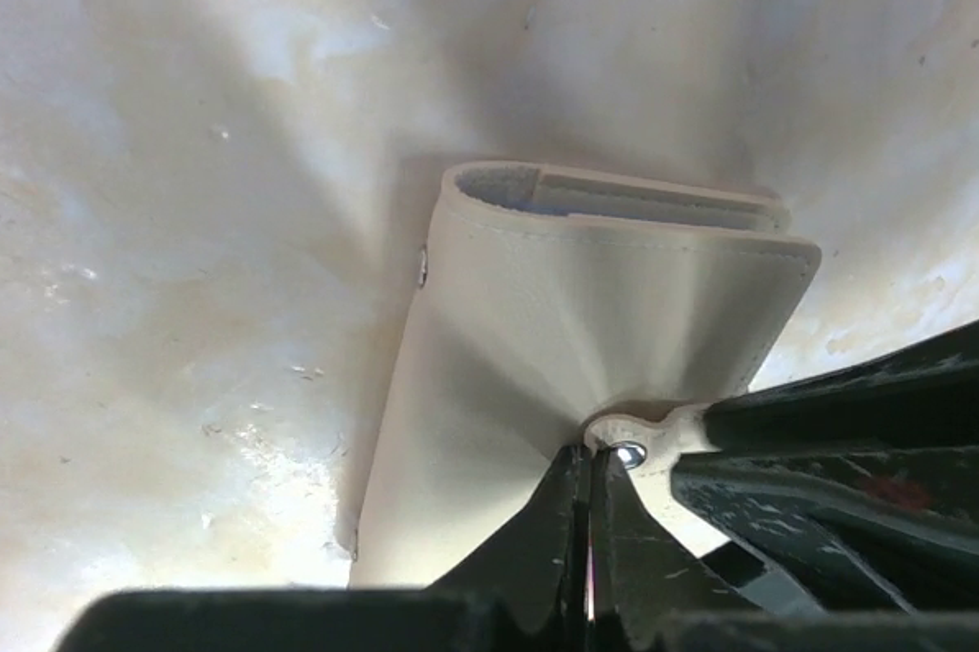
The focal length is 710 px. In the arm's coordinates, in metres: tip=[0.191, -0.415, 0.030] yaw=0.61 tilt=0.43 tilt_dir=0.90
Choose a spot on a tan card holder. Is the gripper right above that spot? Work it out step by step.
Tan card holder: pixel (586, 313)
Spot straight below the gripper: (555, 415)
Offset right in the picture ≈ 0.001 m
Offset up in the picture ≈ 0.040 m
Picture right, in the arm's axes = (cos(yaw), sin(yaw)) = (cos(0.61), sin(0.61)) = (0.820, 0.573)
Picture up, in the arm's axes = (-sin(yaw), cos(yaw)) = (-0.573, 0.820)
Move = offset right * picture right + offset up * picture up = 0.001 * (0.820, 0.573) + 0.040 * (-0.573, 0.820) = (-0.022, 0.033) m
New position = tip + move = (0.191, -0.415) + (-0.022, 0.033) = (0.169, -0.382) m
Length of the move = sqrt((-0.022)^2 + 0.033^2) = 0.040 m
Lined up (within 0.02 m)? 0.040 >= 0.02, so no
